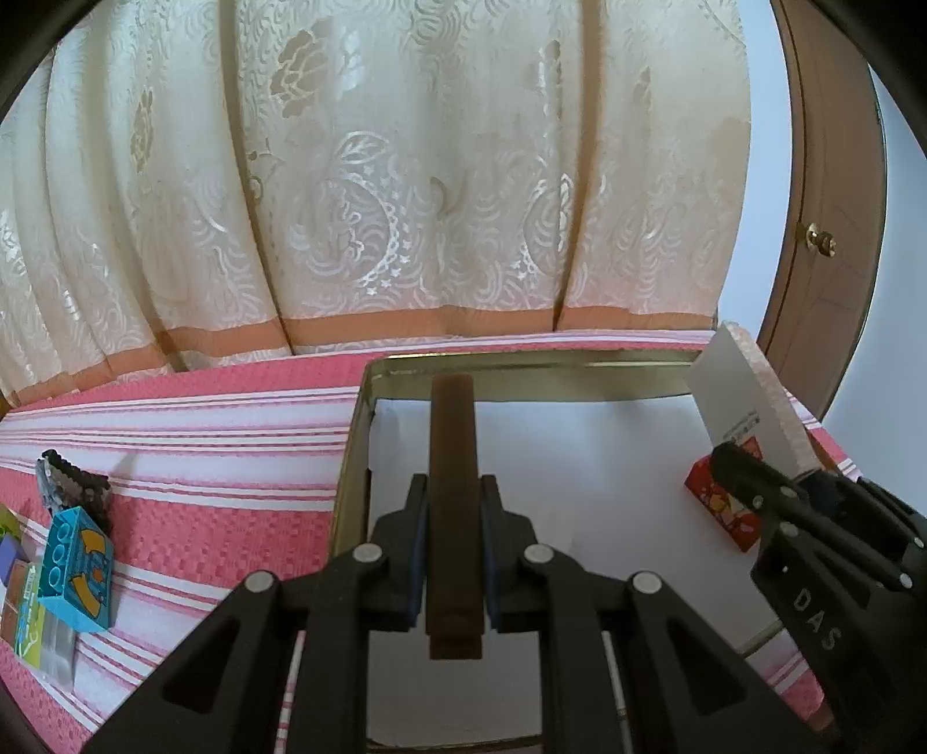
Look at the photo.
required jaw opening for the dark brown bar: 1.5 centimeters.
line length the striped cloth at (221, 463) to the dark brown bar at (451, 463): 18.8 centimeters.
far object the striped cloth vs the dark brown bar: The striped cloth.
